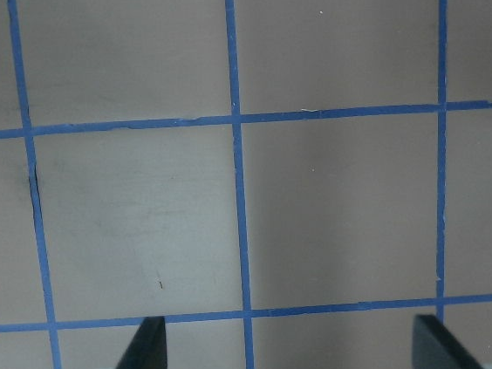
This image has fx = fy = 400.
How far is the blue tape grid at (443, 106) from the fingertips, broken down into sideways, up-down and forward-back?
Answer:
21 centimetres right, 11 centimetres up, 32 centimetres forward
